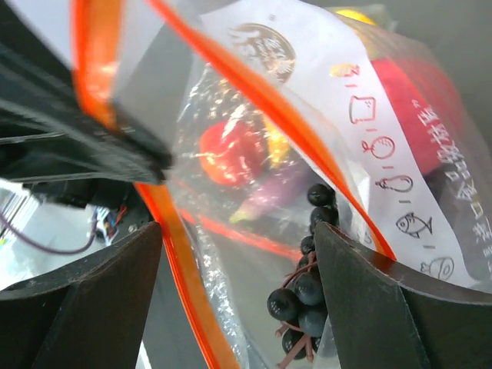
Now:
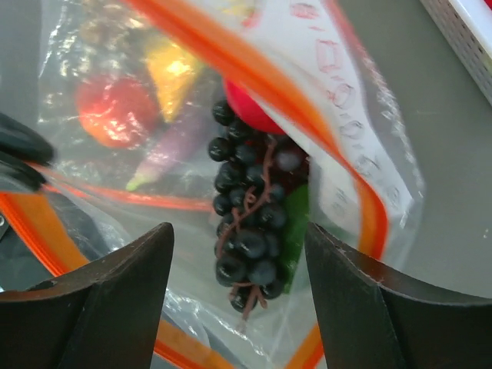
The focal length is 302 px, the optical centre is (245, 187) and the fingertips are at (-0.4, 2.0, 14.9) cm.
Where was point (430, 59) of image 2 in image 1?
out of view
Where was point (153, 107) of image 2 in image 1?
[261, 153]
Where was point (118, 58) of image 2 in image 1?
[238, 110]
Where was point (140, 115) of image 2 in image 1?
[249, 160]
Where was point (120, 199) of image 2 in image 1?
[220, 231]
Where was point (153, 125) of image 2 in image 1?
[258, 170]
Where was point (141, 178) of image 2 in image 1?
[242, 215]
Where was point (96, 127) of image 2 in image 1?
[212, 166]
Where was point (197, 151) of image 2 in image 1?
[297, 197]
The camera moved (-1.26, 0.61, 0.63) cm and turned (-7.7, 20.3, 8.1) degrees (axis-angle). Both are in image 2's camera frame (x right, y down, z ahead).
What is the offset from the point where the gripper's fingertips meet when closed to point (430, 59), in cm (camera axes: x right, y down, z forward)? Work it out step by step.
Same point in image 1: out of view, so can't triangulate
Depth: about 27.2 cm
Right of the camera: about 16.9 cm
Down from the camera: about -11.7 cm
Offset = (right, down, depth) - fingertips = (16.9, -11.7, 27.2) - (-0.4, 2.0, 14.9) = (17.3, -13.7, 12.3) cm
Between the fingers? no
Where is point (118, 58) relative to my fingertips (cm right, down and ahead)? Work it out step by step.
Same point in image 1: (238, 110)
Lens distortion: small, but the point shifts too little to triangulate reliably
Depth: about 30.0 cm
Right of the camera: about -12.8 cm
Down from the camera: about -12.9 cm
Offset = (right, down, depth) - fingertips = (-12.8, -12.9, 30.0) - (-0.4, 2.0, 14.9) = (-12.4, -14.9, 15.1) cm
Between the fingers? no
